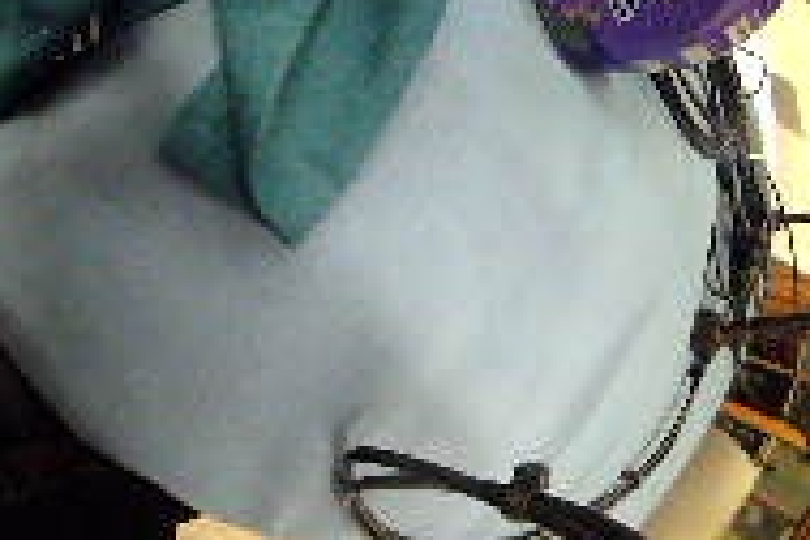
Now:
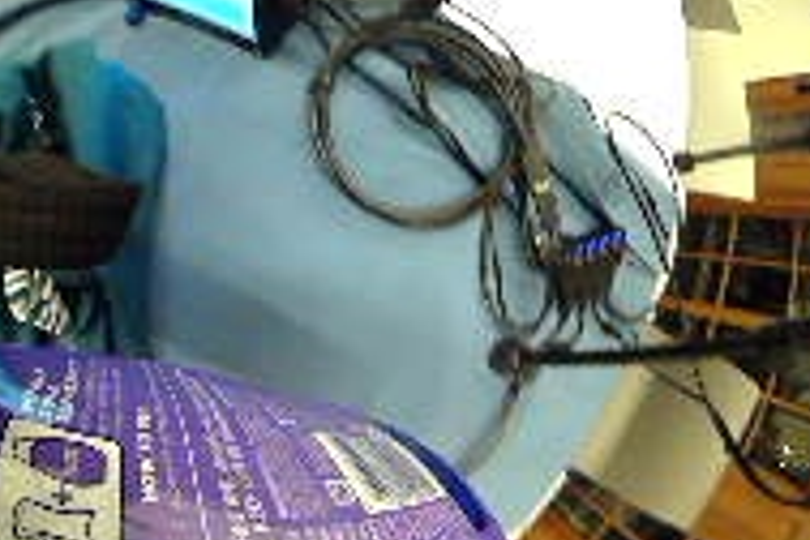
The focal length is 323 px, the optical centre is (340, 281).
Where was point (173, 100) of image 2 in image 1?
out of view
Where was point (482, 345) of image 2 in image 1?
[701, 299]
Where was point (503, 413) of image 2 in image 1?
[683, 396]
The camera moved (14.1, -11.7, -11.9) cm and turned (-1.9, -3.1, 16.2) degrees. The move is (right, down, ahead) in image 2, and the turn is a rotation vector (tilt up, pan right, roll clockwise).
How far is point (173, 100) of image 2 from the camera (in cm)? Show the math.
Same point in image 1: out of view, so can't triangulate
Estimated depth ~ 19.4 cm
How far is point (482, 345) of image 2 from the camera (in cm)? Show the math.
Same point in image 1: (701, 299)
Lens distortion: too large to triangulate
Estimated depth ~ 25.1 cm
